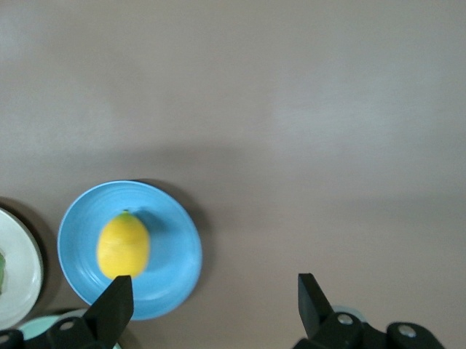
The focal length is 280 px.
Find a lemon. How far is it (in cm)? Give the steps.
Position in the image: (124, 245)
Edges: (97, 244), (149, 244)
Size in the image = 149 - 97 = 52 px
Physical size: about 5.9 cm
Depth = focal length * physical size / size in the image = 280 * 5.9 / 52 = 31.8 cm
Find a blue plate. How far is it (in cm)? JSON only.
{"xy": [167, 281], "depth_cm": 38.7}
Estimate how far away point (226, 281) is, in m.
0.394
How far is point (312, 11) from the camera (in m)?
0.341
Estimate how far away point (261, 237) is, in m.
0.383
